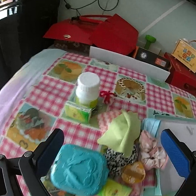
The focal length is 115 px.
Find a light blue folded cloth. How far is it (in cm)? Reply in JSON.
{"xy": [151, 125], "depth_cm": 25.5}
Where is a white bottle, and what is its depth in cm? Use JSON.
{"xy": [88, 88], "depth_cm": 23.6}
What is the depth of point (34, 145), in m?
0.205
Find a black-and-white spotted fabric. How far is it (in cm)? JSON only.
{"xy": [121, 158], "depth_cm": 19.5}
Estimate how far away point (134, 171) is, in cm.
19.4
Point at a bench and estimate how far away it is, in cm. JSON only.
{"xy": [46, 91], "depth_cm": 30.9}
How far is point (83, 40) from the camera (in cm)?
50.2
